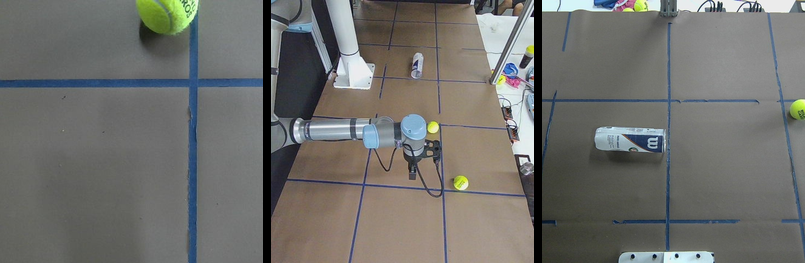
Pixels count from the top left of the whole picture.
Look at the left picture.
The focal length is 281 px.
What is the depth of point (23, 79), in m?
0.351
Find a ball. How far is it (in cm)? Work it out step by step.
Position in the image: (167, 15)
Edge pixels: (140, 17), (194, 17)
Size in pixels = 194 - 140 = 54 px
Real size ≈ 5.9 cm
Depth = focal length × real size / size in pixels = 281 × 5.9 / 54 = 30.7 cm
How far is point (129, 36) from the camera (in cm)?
34.7
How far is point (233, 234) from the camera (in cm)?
34.1
